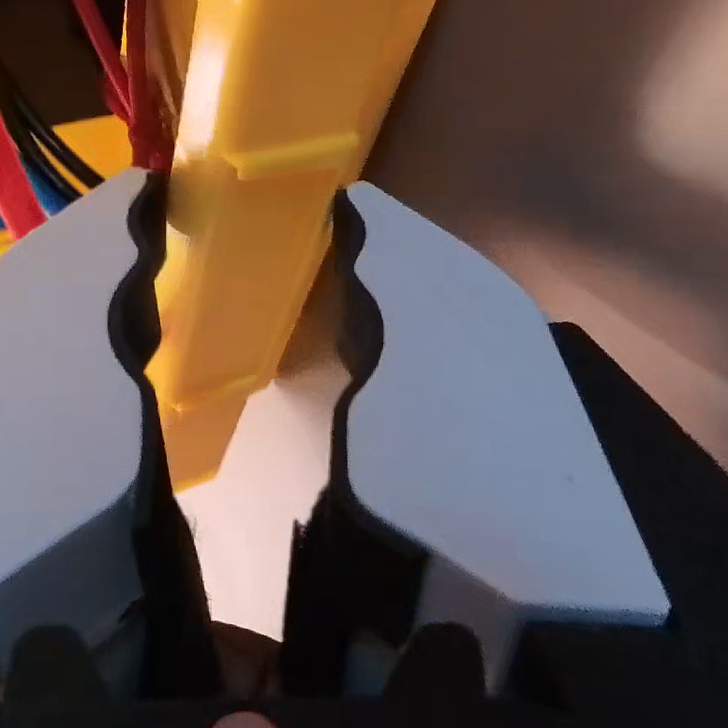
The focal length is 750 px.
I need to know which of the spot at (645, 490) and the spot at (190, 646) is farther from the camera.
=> The spot at (190, 646).
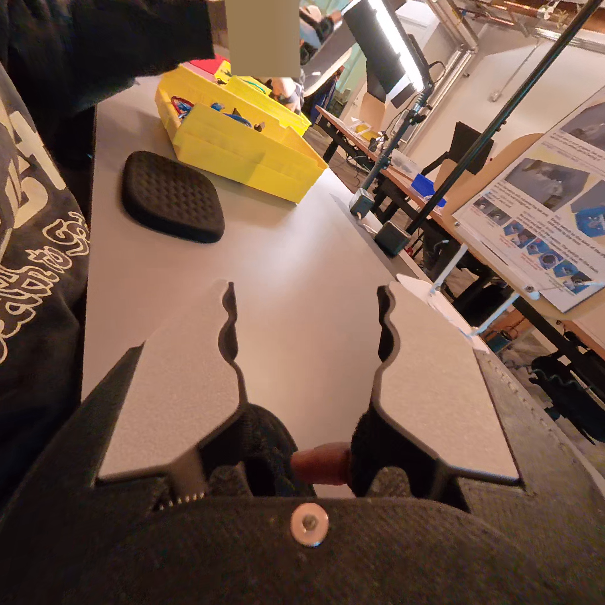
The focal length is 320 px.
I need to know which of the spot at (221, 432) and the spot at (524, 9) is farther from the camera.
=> The spot at (524, 9).
